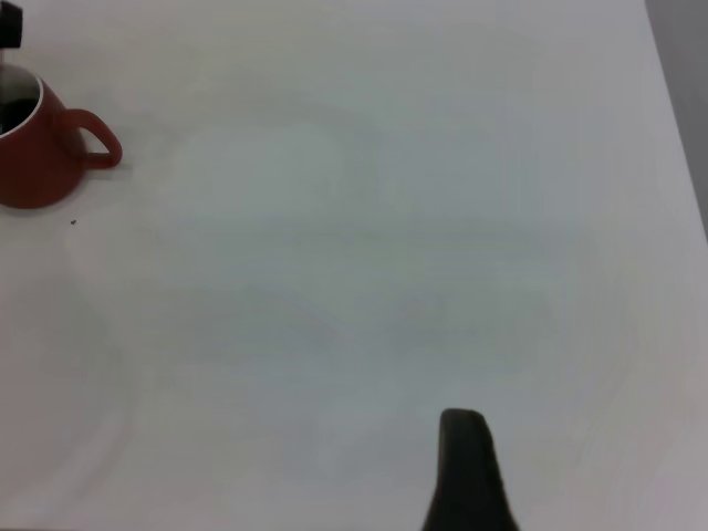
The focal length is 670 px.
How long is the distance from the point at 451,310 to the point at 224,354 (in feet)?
0.594

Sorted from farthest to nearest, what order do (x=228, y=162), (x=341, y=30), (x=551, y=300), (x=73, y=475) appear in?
1. (x=341, y=30)
2. (x=228, y=162)
3. (x=551, y=300)
4. (x=73, y=475)

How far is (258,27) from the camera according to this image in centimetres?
69.2

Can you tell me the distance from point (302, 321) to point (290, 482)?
0.405ft

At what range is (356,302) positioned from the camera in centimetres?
53.7

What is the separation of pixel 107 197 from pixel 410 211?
0.860 ft

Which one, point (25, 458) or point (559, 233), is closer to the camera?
point (25, 458)

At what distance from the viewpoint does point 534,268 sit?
553mm

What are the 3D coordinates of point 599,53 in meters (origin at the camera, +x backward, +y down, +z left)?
(-0.676, -0.217, -0.250)

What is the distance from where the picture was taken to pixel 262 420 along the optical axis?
1.601ft

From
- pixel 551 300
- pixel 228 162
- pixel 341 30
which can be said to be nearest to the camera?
pixel 551 300

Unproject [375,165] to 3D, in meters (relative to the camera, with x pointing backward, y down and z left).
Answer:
(-0.605, -0.095, -0.025)

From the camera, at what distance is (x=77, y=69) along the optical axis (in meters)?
0.659

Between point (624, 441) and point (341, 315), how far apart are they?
0.736 ft

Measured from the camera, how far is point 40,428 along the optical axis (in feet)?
1.591

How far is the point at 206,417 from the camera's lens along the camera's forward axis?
48.9 centimetres

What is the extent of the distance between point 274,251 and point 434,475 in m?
0.219

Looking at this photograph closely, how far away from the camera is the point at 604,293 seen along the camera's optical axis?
0.542 m

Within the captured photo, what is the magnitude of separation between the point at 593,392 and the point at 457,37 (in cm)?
38.3

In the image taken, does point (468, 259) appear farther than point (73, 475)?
Yes

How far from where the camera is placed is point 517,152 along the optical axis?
24.15 inches

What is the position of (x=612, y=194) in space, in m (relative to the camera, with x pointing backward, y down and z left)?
(-0.591, -0.067, -0.230)
